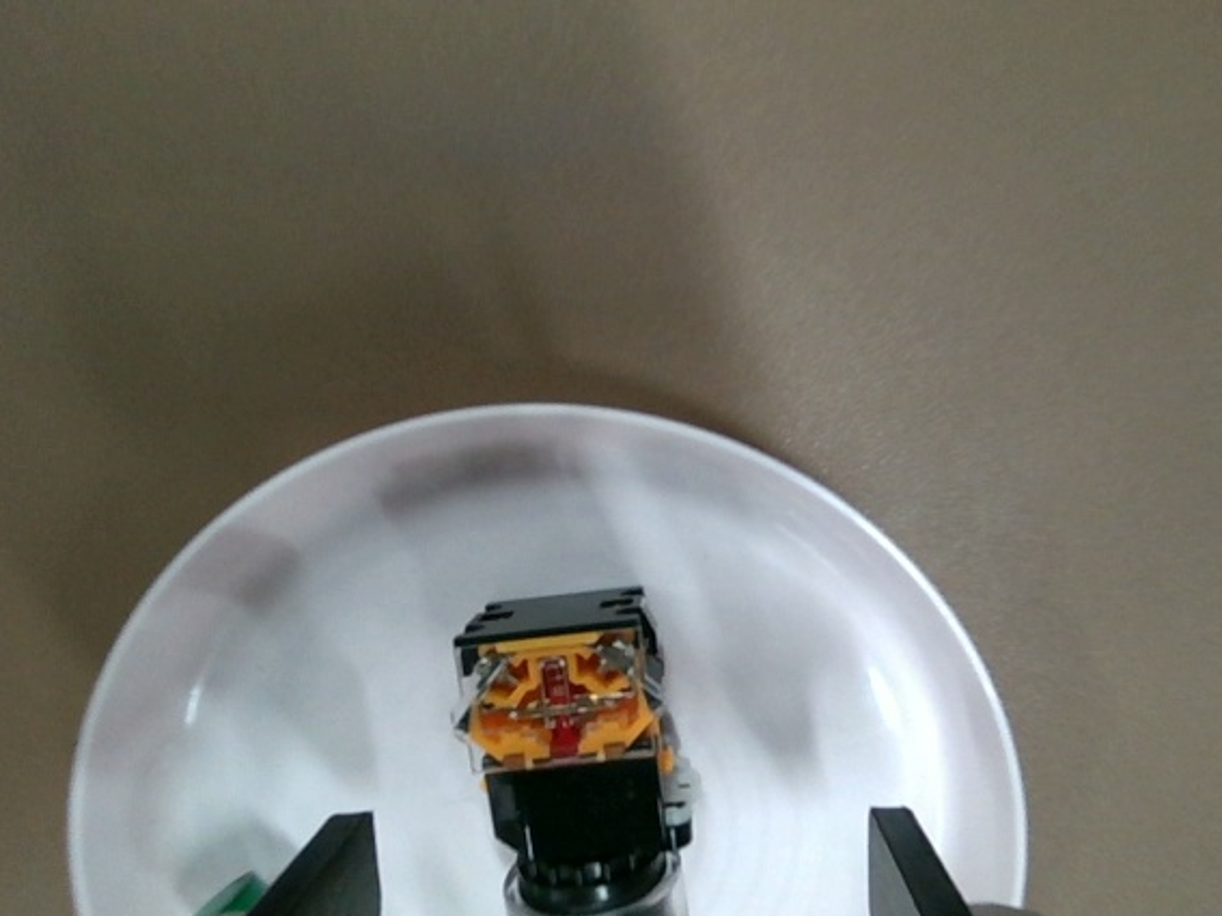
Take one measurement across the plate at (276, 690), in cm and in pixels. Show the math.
Actual span ~ 16.8 cm
Opposite edges: (87, 719), (1003, 719)
Span in pixels = 1003 - 87 = 916 px
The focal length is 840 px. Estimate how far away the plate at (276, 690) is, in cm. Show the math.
Depth = focal length * actual span / span in pixels = 840 * 16.8 / 916 = 15.4 cm
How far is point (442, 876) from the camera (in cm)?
17.3
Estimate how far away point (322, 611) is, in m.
0.160
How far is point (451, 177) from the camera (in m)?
0.150
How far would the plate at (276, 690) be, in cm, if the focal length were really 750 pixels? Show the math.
Depth = focal length * actual span / span in pixels = 750 * 16.8 / 916 = 13.8 cm
